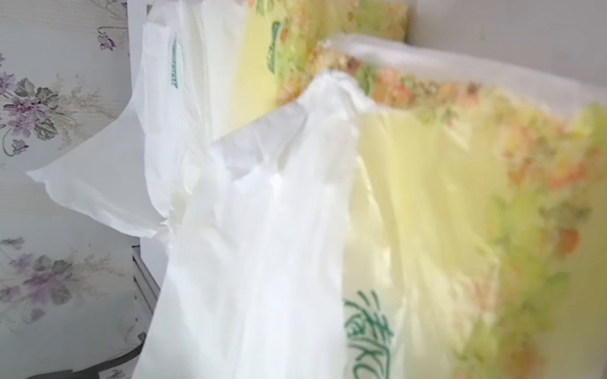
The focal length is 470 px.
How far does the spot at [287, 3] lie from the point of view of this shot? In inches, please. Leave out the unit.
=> 5.8
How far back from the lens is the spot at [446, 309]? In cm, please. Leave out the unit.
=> 7.9
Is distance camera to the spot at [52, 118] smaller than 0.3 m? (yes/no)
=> No
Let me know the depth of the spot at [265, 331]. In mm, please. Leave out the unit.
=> 129
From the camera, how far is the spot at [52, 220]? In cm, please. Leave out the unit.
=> 69.8
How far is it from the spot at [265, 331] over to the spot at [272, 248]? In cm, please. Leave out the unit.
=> 2.1
